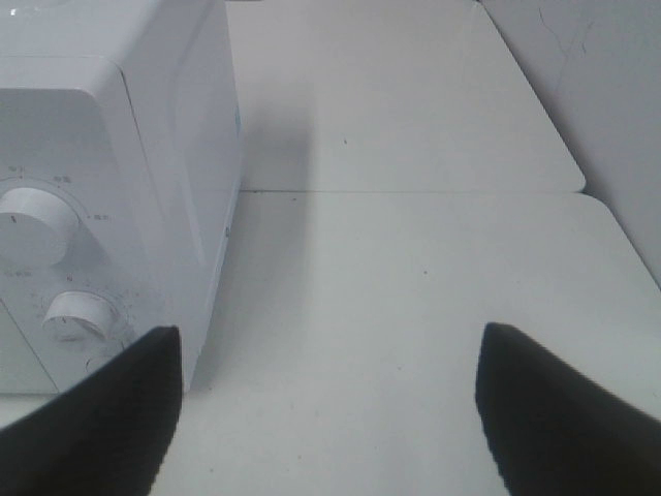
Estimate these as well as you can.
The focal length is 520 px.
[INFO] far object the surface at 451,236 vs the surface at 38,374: the surface at 451,236
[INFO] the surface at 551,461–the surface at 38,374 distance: 360 mm
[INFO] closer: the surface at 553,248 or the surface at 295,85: the surface at 553,248
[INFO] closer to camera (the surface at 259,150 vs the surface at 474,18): the surface at 259,150
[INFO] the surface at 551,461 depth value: 89 mm
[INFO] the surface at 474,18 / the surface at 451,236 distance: 576 mm
